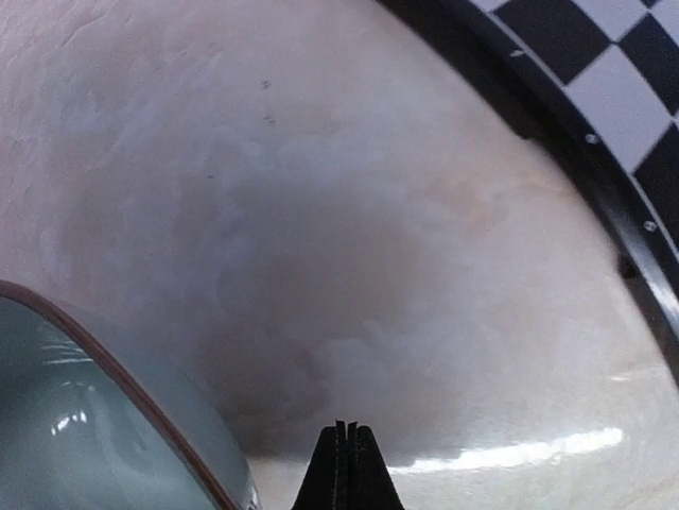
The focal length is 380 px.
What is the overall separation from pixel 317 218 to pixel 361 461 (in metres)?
0.069

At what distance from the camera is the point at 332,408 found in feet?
0.366

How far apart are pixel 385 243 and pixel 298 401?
2.21 inches

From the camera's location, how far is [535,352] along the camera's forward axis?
0.105 meters

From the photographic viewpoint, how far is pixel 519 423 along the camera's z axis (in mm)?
106

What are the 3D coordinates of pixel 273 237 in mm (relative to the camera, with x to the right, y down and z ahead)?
(-21, -6, 113)

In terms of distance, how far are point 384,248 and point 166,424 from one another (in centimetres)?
7.5

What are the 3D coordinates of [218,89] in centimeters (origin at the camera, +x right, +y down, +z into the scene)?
(-4.2, -5.7, 11.5)

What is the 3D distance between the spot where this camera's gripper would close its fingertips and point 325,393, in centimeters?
2.0

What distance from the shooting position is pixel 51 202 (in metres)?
0.123

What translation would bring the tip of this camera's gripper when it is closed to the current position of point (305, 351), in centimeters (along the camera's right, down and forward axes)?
(-1.2, -2.1, 1.8)

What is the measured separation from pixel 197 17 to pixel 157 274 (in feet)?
0.321

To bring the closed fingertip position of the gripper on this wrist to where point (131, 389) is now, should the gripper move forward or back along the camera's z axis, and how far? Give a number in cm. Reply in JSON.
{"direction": "back", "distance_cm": 3.3}

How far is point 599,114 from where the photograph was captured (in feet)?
0.287

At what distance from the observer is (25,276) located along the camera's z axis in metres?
0.125

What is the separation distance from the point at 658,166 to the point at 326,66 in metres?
0.112

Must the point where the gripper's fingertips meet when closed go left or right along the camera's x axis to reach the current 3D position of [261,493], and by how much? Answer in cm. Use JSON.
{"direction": "left", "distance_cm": 3.0}

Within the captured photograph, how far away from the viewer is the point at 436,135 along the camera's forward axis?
0.356 ft

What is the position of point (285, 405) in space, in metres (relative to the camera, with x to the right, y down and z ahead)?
(-0.018, 0.048, 0.113)

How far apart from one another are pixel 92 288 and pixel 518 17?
174 millimetres

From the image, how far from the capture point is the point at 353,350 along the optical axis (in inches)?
4.37

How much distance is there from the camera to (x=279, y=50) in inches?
4.46
